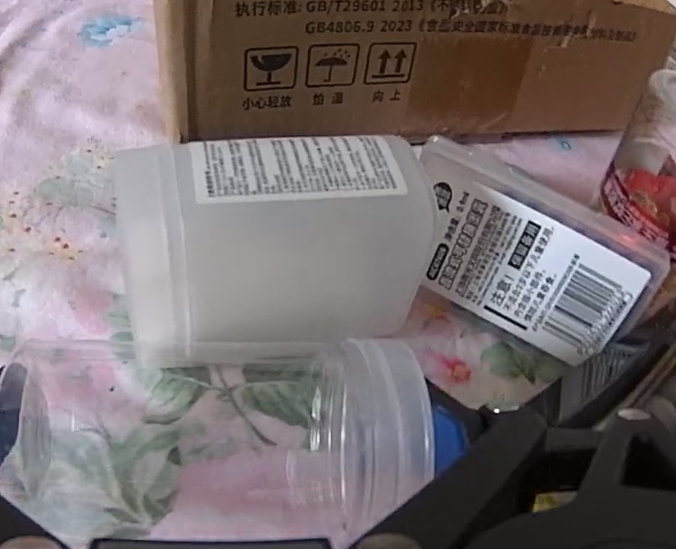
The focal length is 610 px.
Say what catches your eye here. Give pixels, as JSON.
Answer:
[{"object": "clear jar", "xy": [217, 433]}]

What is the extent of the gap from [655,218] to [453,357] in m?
0.081

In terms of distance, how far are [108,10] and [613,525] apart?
35.6 cm

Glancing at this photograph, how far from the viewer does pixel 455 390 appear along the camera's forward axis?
0.195 m

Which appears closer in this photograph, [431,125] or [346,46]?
[346,46]

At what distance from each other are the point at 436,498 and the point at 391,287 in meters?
0.103

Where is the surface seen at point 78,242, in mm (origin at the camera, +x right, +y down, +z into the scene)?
(-94, -11, 208)

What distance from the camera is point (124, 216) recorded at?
142mm

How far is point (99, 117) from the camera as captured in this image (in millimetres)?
255

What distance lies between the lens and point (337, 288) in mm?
167

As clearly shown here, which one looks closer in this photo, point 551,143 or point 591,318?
point 591,318

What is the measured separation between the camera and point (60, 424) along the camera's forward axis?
0.164 m

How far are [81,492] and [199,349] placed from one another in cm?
5.4

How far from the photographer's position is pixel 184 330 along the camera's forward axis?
16.1 centimetres

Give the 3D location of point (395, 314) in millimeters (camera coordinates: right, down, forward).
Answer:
(18, 12, 186)

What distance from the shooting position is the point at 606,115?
0.290 metres

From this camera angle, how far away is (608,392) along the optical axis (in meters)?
0.153

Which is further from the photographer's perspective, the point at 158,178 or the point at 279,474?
the point at 279,474
